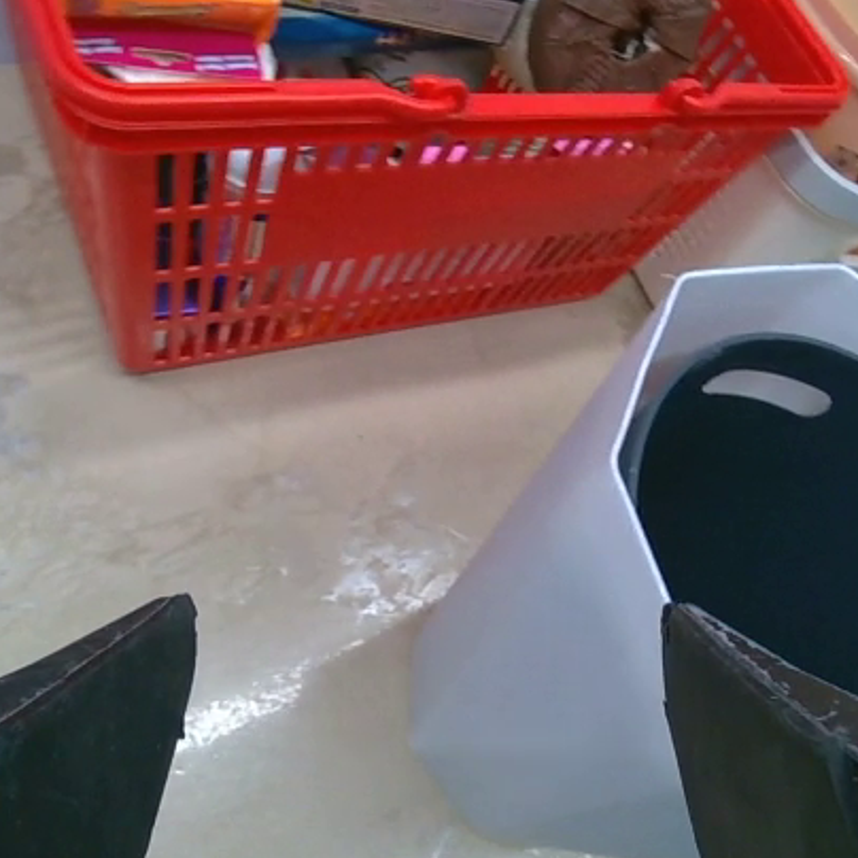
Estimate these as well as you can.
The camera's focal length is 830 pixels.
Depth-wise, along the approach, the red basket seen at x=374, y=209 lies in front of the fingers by 30.2 cm.
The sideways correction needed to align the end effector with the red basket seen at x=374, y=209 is 3.8 cm to the left.
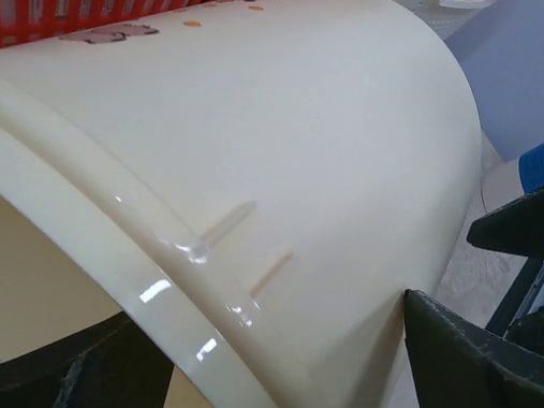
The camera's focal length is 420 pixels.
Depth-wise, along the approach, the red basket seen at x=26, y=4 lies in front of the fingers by 17.3 cm.
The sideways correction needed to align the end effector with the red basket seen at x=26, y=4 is 15.6 cm to the left.
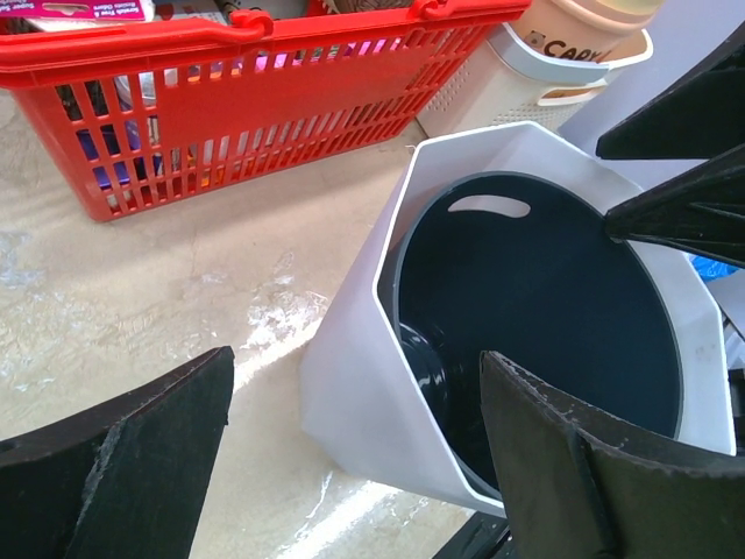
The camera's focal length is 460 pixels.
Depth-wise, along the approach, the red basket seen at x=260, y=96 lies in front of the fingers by 27.0 cm.
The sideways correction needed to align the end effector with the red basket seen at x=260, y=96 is 8.5 cm to the left.
